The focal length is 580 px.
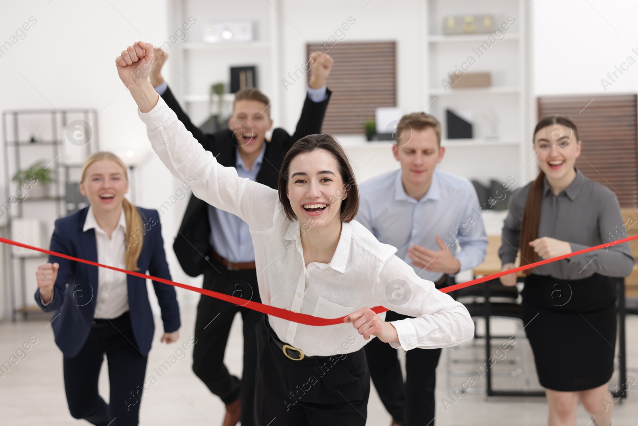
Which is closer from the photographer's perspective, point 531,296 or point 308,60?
point 531,296

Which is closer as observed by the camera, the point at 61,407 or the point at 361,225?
the point at 361,225

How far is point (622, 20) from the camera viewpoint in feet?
17.5

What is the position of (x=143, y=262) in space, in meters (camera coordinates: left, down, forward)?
(0.74, 0.21, 2.44)

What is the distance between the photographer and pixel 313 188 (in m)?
1.60

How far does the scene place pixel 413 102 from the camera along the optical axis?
5875 mm

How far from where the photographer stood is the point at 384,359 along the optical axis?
8.94ft

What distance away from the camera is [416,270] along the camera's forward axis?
2.60 metres

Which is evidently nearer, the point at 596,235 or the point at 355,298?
the point at 355,298

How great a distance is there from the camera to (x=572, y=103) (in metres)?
5.52

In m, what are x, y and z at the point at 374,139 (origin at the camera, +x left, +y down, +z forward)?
(-0.56, -0.74, 5.78)

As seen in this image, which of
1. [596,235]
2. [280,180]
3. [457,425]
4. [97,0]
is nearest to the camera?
[280,180]

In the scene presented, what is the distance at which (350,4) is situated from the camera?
580 centimetres

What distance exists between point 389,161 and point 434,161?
132 inches

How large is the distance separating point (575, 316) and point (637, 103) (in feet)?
12.6

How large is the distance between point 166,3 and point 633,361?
4.98 meters

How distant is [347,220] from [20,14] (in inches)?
195

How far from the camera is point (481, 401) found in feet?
11.5

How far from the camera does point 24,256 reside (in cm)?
550

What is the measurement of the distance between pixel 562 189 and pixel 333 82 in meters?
3.78

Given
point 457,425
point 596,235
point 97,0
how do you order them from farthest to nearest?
point 97,0
point 457,425
point 596,235

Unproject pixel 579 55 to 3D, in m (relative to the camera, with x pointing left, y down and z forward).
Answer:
(-2.43, -1.47, 5.40)

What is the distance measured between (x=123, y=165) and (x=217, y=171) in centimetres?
106
